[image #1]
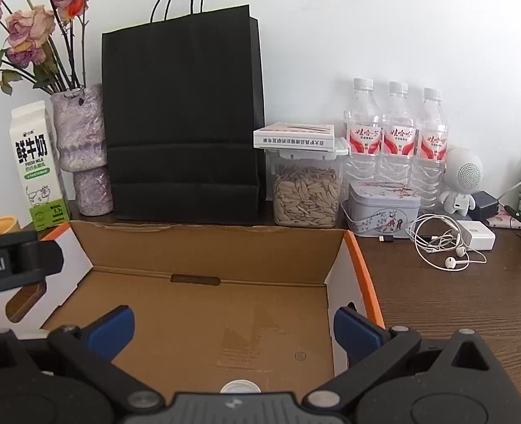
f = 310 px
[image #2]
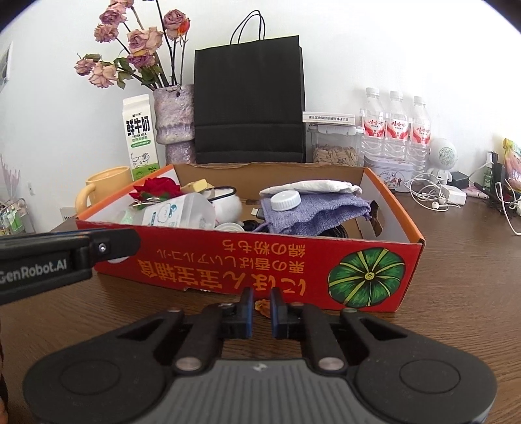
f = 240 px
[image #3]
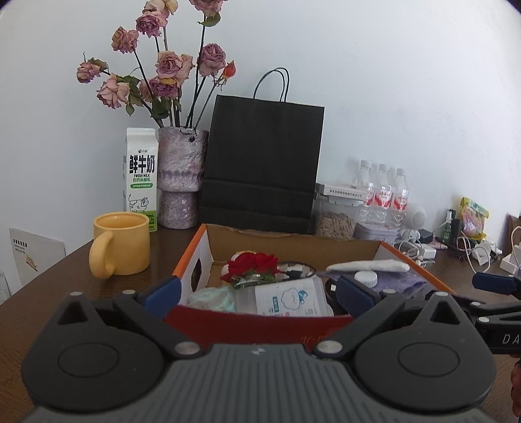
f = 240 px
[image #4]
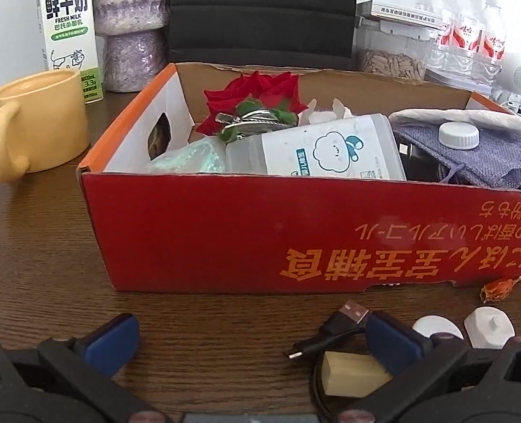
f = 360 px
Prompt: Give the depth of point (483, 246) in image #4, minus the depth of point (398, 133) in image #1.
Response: -0.288 m

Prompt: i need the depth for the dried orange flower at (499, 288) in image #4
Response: 0.172 m

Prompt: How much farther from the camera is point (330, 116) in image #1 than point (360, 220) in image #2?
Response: 0.195 m

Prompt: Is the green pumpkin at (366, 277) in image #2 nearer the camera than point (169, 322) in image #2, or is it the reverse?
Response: Point (169, 322) in image #2

